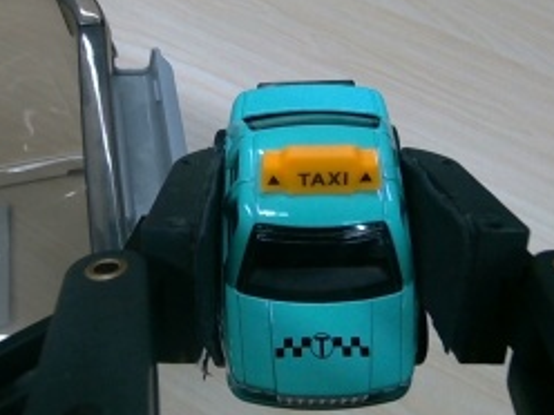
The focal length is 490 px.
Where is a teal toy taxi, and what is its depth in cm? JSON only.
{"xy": [320, 315], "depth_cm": 7.7}
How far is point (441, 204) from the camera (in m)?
0.078
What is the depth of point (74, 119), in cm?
27.2
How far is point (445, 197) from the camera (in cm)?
7.9
